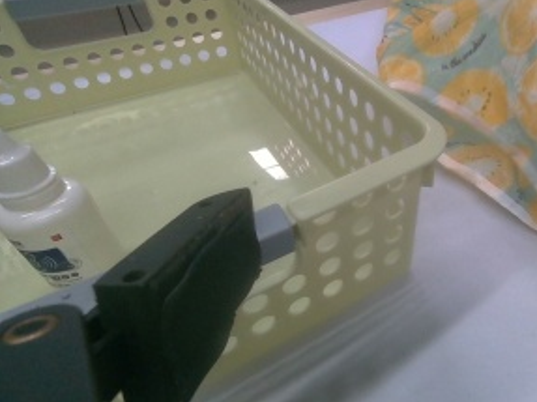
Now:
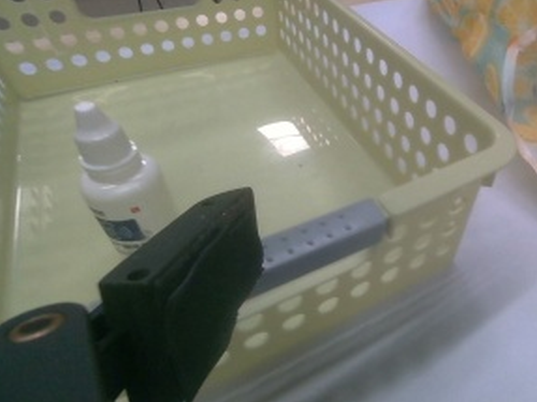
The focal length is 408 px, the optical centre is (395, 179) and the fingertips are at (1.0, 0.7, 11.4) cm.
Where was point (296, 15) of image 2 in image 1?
[251, 33]
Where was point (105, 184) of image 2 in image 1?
[21, 212]
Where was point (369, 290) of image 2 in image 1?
[311, 306]
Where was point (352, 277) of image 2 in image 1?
[285, 292]
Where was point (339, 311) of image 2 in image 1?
[279, 330]
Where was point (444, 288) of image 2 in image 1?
[401, 299]
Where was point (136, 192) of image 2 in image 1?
[57, 219]
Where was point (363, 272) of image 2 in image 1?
[298, 286]
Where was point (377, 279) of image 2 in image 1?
[318, 293]
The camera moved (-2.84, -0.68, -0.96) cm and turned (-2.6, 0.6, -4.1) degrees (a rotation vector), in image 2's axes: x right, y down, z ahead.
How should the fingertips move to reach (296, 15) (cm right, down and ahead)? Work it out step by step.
Match in image 1: (251, 33)
Lens distortion: small
Corrected for the turn = (251, 33) rotated by (2.6, -0.6, 4.1) degrees = (255, 1)
Disparity in x = 255 − 296 = -41 px
Pixels from centre = 255 − 395 = -140 px
Depth = (focal length × move right − pixels from centre × move ahead) ÷ disparity = (408 × (-2.84) − (-140) × (-0.96)) ÷ (-41) = (-1158.72 − 134.4) ÷ (-41) = -1293.12 ÷ (-41) = 31.5 cm
Right of the camera = (x − centre x) × depth ÷ focal length = (296 − 395) × 31.5 ÷ 408 = -7.6 cm
Down from the camera = (y − centre y) × depth ÷ focal length = (15 − 179) × 31.5 ÷ 408 = -12.7 cm
From the fingertips = (right, down, depth) − fingertips = (-7.6, -12.7, 31.5) − (1.0, 0.7, 11.4) = (-8.6, -13.4, 20.1) cm
Between the fingers? no
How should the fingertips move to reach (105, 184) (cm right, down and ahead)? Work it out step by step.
Match in image 1: (21, 212)
Lens distortion: small
Corrected for the turn = (21, 212) rotated by (2.6, -0.6, 4.1) degrees = (13, 166)
Disparity in x = 13 − 105 = -92 px
Pixels from centre = 13 − 395 = -382 px
Depth = (focal length × move right − pixels from centre × move ahead) ÷ disparity = (408 × (-2.84) − (-382) × (-0.96)) ÷ (-92) = (-1158.72 − 366.72) ÷ (-92) = -1525.44 ÷ (-92) = 16.6 cm
Right of the camera = (x − centre x) × depth ÷ focal length = (105 − 395) × 16.6 ÷ 408 = -11.8 cm
Down from the camera = (y − centre y) × depth ÷ focal length = (184 − 179) × 16.6 ÷ 408 = 0.2 cm
From the fingertips = (right, down, depth) − fingertips = (-11.8, 0.2, 16.6) − (1.0, 0.7, 11.4) = (-12.8, -0.5, 5.2) cm
Between the fingers? no
